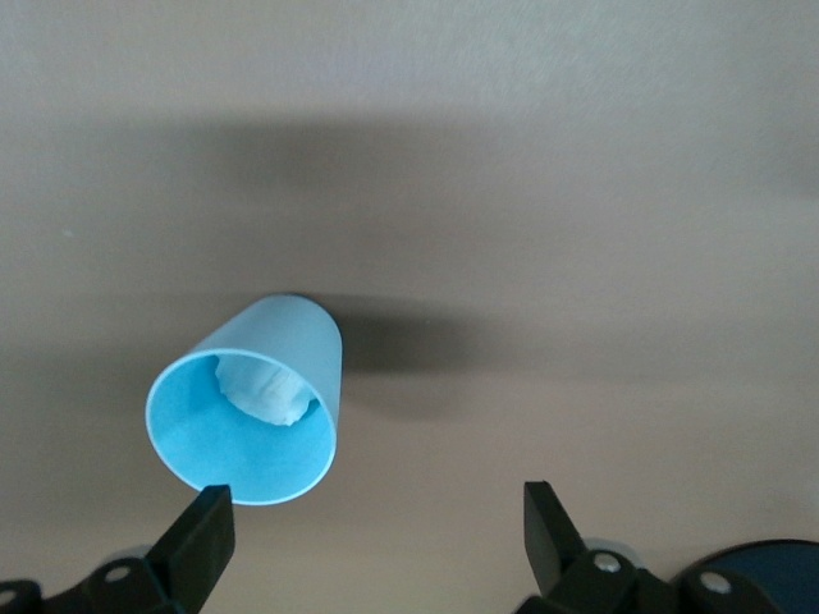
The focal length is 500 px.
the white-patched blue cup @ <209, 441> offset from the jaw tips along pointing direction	2.7 in
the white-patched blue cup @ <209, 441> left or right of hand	left
